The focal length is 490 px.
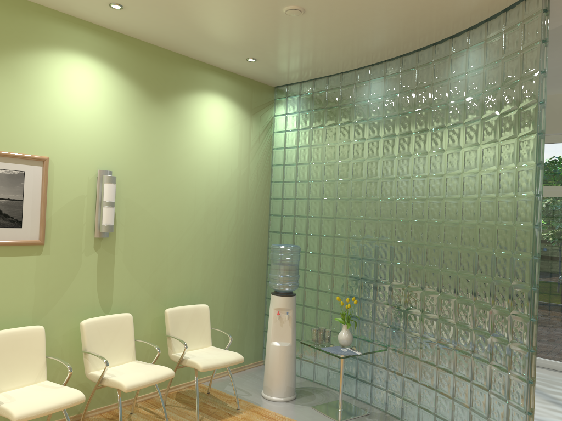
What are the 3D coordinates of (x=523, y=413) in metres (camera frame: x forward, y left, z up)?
(3.12, -1.56, -1.30)

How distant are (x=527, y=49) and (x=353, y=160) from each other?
206cm

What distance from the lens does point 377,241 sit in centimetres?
472

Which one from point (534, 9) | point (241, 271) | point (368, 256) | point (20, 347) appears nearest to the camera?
point (534, 9)

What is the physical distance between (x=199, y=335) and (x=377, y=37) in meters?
3.19

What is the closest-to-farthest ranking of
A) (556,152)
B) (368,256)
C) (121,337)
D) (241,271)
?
1. (121,337)
2. (368,256)
3. (241,271)
4. (556,152)

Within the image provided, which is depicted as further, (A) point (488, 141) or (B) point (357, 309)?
(B) point (357, 309)

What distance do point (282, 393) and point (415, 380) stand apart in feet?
4.17

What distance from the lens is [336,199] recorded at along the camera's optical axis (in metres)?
5.17

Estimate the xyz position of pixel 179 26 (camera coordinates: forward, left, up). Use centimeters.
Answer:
(408, 85, 155)

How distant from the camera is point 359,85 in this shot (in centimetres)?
500

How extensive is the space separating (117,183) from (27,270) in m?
1.03

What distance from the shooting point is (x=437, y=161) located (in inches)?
163

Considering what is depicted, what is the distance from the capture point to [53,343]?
12.9 feet

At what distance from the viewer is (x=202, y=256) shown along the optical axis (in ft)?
16.7

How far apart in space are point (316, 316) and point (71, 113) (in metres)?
3.16

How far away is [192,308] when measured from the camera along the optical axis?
4745 millimetres

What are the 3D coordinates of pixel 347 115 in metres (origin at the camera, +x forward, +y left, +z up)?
(5.12, -0.70, 1.00)

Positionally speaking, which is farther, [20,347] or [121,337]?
[121,337]

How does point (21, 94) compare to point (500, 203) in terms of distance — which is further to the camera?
point (21, 94)

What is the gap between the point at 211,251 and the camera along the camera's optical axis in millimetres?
5187

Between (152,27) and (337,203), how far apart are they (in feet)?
8.11

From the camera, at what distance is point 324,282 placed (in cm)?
525
